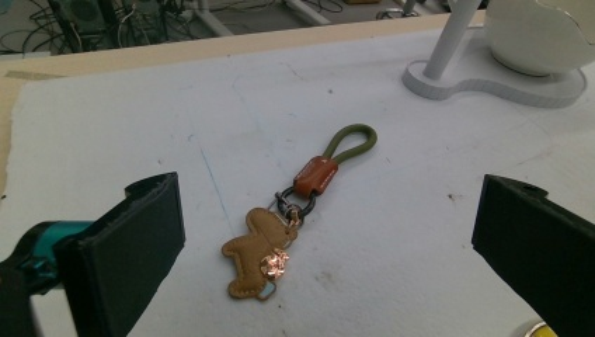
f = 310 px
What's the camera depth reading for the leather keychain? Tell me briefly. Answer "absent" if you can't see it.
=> From the lens, the leather keychain is about 195 mm away.
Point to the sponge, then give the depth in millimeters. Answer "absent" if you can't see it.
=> absent
